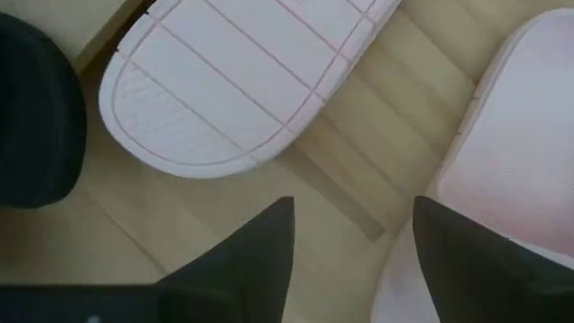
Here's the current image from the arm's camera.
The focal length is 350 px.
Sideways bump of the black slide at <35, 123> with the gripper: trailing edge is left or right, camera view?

right

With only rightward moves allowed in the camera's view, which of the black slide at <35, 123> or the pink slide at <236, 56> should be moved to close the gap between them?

the black slide

